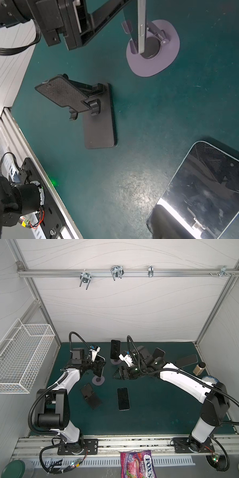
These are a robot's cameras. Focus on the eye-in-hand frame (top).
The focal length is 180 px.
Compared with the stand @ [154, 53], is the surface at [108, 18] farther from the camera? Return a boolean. false
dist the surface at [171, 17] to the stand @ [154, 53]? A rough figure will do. Looks like 0.06 m.
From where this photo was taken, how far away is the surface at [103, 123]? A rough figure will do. Depth: 0.34 m.
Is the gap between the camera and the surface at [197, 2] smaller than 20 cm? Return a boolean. false
